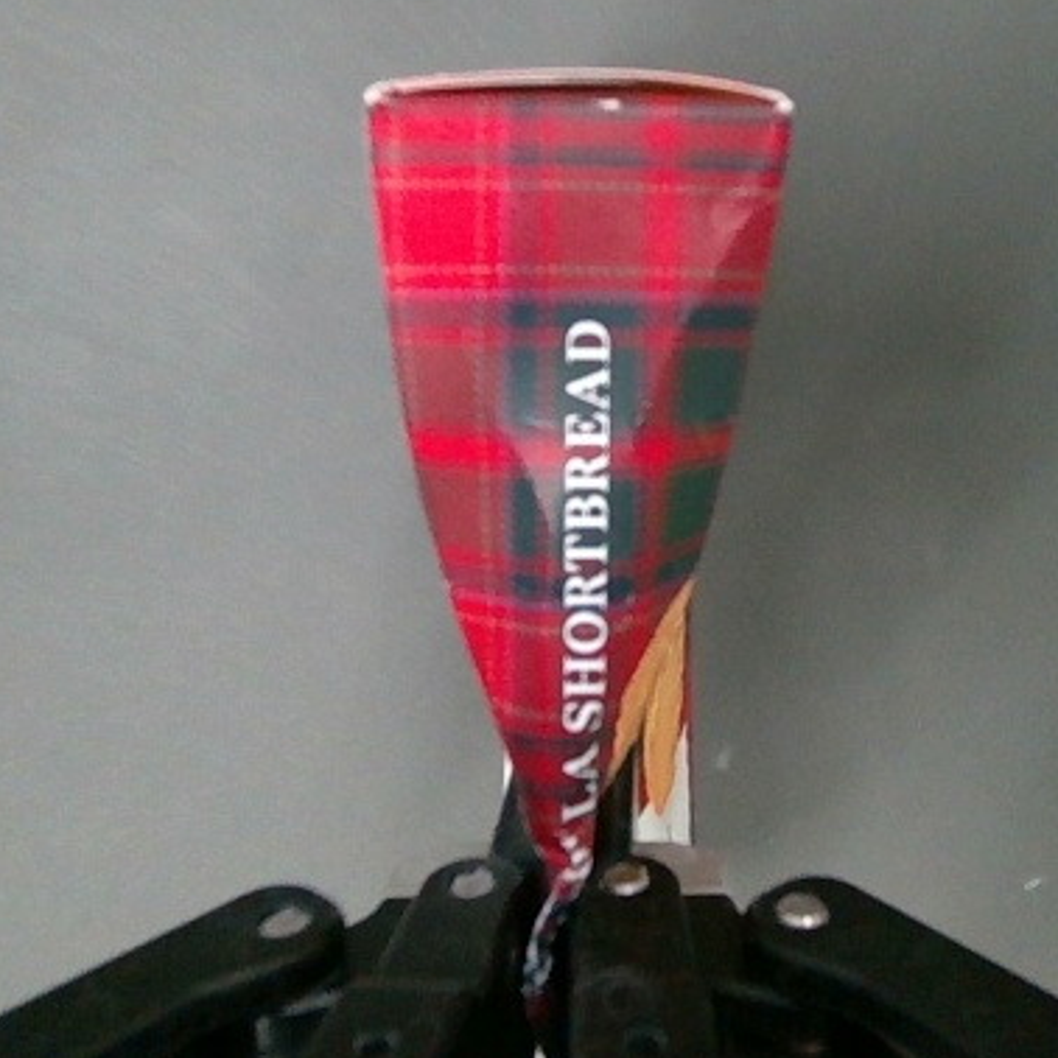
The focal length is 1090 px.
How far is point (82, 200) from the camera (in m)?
0.24
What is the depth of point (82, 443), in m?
0.26
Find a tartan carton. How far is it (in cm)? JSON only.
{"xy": [583, 454], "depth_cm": 11.5}
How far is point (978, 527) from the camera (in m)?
0.30
